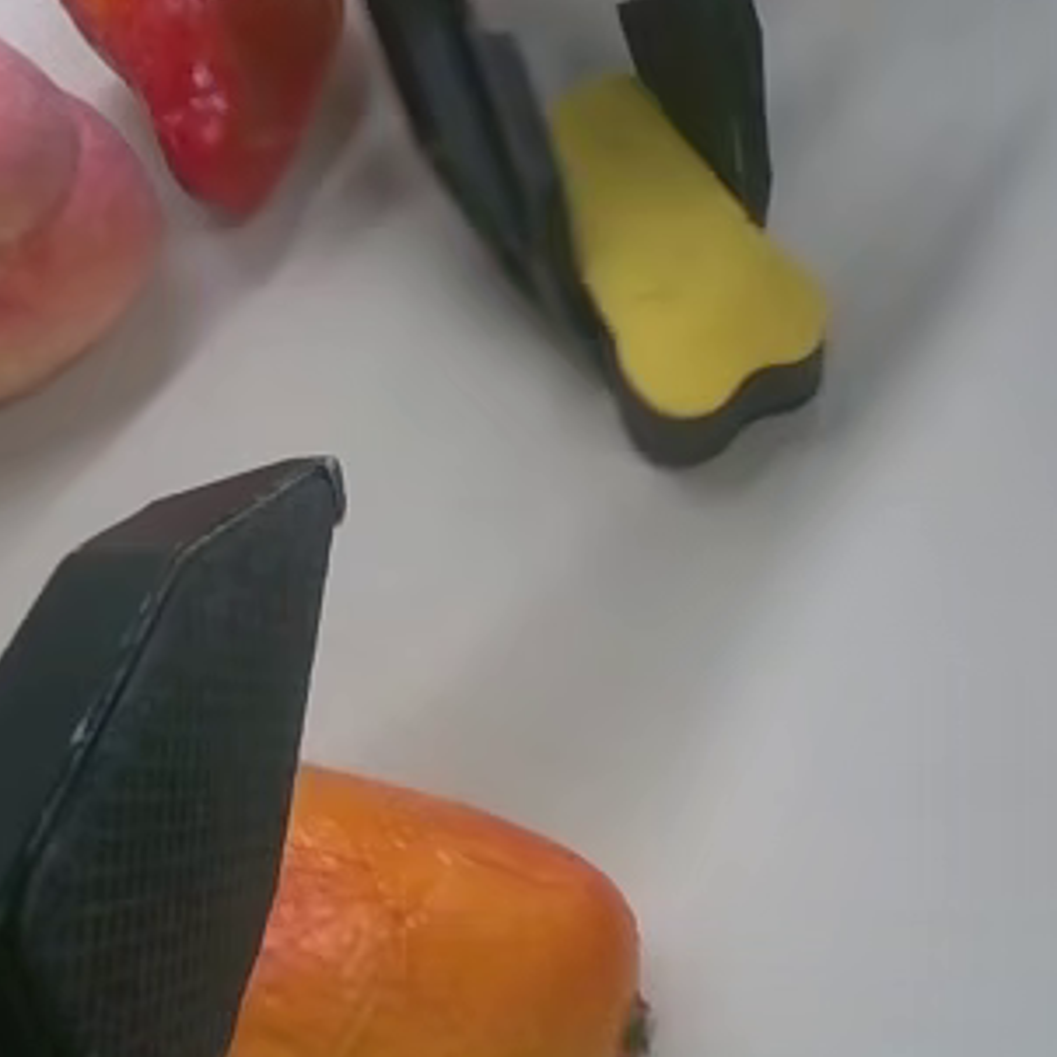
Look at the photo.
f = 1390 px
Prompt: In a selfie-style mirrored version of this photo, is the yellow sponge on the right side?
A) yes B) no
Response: B

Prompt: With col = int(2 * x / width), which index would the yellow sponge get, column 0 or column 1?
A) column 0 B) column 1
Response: B

